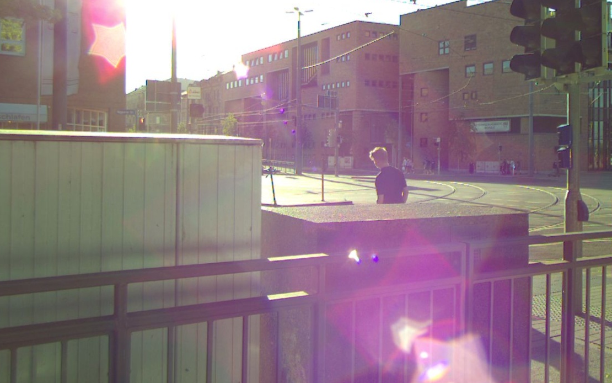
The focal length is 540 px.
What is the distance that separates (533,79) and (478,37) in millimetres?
66199

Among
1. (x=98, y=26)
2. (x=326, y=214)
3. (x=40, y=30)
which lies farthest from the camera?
(x=98, y=26)

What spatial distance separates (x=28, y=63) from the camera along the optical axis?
25204 mm

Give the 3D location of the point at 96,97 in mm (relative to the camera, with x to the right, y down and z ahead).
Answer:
(-10419, -4491, 26732)

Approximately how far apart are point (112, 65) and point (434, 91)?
53639 millimetres

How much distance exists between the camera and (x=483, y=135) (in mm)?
66561

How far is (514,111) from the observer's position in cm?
6324

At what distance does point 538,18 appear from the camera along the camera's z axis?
4.95m

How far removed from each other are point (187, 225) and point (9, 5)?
648 cm

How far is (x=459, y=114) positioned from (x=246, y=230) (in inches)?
2161

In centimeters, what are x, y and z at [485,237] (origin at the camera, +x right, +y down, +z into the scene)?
(344, 82, 1050)

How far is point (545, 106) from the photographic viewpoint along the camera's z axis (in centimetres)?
6189

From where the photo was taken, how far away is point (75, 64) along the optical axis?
21.8 m

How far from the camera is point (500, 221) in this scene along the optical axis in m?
12.9

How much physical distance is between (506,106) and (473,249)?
5959 centimetres

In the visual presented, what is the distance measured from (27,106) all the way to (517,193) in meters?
22.0

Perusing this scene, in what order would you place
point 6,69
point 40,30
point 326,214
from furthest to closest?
point 6,69 → point 40,30 → point 326,214

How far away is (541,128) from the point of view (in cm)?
6192

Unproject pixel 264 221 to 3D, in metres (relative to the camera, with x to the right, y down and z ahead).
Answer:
(-0.96, 0.65, 12.75)

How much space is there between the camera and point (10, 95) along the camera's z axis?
24941 millimetres

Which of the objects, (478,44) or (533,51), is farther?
(478,44)

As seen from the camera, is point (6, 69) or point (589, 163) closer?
point (6, 69)

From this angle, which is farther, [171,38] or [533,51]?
[171,38]
